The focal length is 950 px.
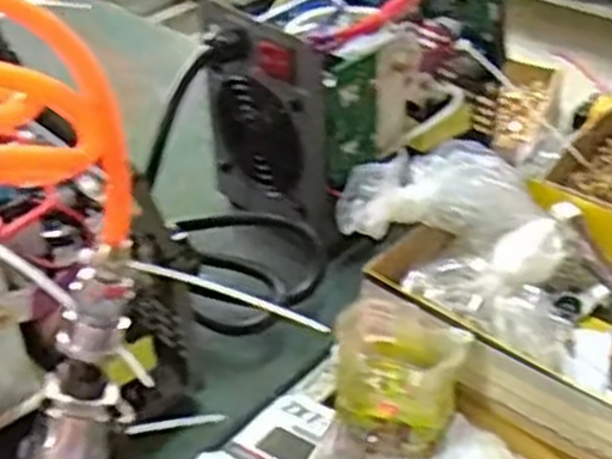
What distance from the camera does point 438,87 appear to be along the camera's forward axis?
2.479 feet

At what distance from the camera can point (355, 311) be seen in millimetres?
540

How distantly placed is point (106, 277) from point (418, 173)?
0.292 metres

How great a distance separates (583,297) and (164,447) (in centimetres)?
28.9

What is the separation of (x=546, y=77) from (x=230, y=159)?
0.438m

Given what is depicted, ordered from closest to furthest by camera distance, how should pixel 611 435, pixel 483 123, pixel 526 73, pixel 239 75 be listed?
pixel 611 435 < pixel 239 75 < pixel 483 123 < pixel 526 73

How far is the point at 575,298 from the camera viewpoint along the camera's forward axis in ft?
2.004

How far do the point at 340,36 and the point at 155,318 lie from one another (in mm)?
238

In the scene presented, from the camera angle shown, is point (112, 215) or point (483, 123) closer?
point (112, 215)

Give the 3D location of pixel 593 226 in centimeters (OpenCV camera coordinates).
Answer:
(19.8, -0.2, 64.3)

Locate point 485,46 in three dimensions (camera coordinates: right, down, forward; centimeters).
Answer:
(14.1, -14.4, 74.8)

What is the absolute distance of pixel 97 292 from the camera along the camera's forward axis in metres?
0.374

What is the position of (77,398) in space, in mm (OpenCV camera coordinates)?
(-92, 69, 390)

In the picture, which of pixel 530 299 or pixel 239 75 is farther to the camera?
pixel 239 75

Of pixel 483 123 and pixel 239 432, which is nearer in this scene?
pixel 239 432

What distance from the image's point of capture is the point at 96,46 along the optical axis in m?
0.942

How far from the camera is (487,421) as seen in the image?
1.804 feet

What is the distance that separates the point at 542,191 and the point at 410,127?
13.0 centimetres

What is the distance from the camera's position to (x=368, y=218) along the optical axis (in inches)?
23.19

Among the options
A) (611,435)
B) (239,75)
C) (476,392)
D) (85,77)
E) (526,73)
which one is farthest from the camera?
(526,73)

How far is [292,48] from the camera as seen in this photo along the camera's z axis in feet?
2.008

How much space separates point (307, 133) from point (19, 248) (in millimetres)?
219

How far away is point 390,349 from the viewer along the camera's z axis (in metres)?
0.563
